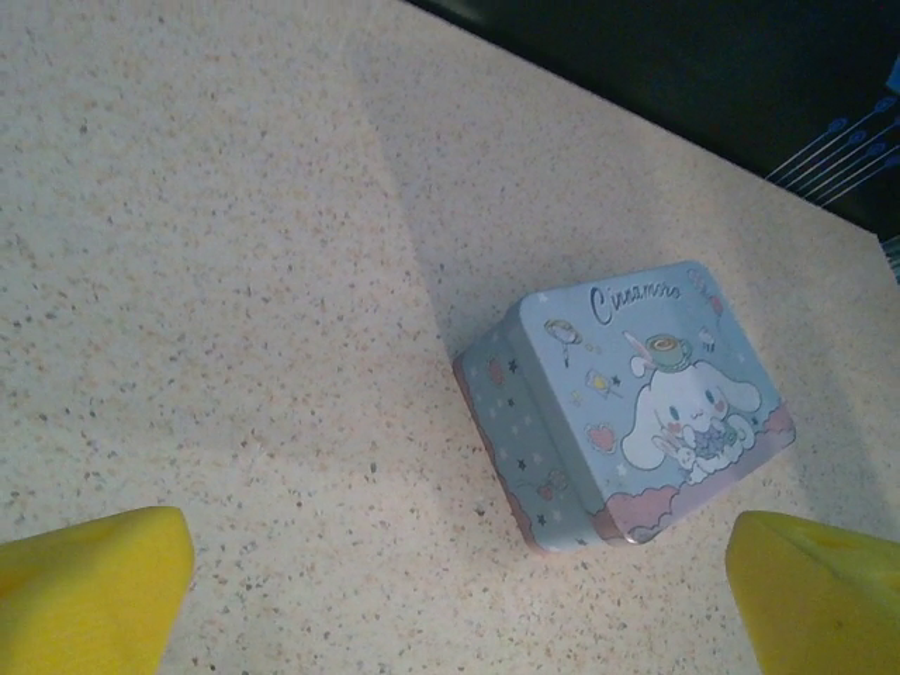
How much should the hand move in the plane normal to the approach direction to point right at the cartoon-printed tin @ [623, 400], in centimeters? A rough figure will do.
Right 8 centimeters; down 8 centimeters.

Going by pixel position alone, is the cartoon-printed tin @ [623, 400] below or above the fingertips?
Above.

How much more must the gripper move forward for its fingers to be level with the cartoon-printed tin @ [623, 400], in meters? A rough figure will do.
0.17 meters.

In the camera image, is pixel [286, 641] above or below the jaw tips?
Below.

